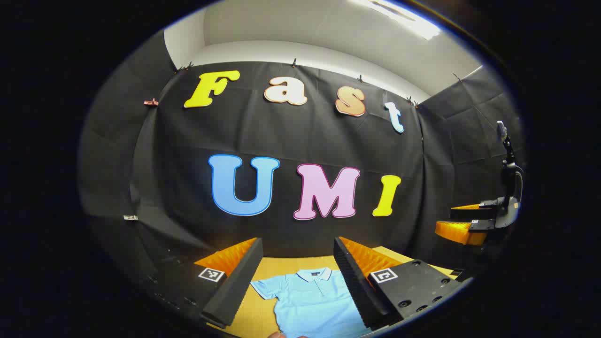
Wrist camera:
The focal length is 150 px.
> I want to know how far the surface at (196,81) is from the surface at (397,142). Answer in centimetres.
144.4 centimetres.
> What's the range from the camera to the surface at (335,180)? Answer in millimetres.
781 millimetres.
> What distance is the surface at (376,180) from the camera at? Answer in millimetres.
849 millimetres.
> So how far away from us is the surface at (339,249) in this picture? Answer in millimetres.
124 millimetres.
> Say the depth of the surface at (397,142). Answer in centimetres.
90.7 centimetres.
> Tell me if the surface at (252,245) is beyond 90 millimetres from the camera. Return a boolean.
True
